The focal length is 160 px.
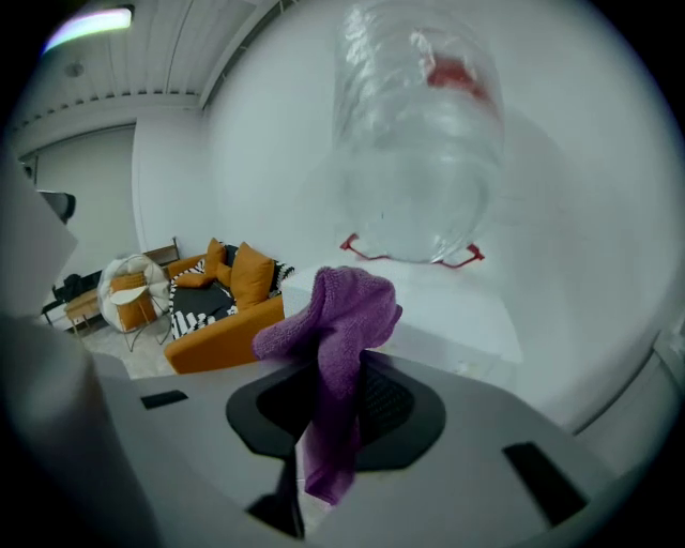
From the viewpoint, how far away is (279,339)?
86 millimetres

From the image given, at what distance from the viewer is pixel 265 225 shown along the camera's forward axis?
91.7cm

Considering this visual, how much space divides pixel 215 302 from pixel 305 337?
122.5 cm

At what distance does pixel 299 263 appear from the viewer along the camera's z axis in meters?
0.819

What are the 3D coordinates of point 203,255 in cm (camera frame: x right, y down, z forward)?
(-167.2, -18.7, 156.7)

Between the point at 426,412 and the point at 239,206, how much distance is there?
147.2 centimetres

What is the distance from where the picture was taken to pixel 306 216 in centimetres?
70.6

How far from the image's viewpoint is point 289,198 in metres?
0.744

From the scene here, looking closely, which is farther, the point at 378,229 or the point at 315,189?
the point at 315,189

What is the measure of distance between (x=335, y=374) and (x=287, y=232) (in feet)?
2.722

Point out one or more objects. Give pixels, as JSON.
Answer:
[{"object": "clear bottle", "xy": [417, 139]}]

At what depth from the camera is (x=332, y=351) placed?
8.3cm

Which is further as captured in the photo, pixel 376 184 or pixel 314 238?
pixel 314 238

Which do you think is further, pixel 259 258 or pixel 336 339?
pixel 259 258

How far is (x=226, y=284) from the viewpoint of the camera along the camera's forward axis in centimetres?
109.7

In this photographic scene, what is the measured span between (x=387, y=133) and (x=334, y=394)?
24.7cm

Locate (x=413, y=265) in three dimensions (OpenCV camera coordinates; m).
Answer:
(0.102, -0.007, 0.227)

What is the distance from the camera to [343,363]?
80mm
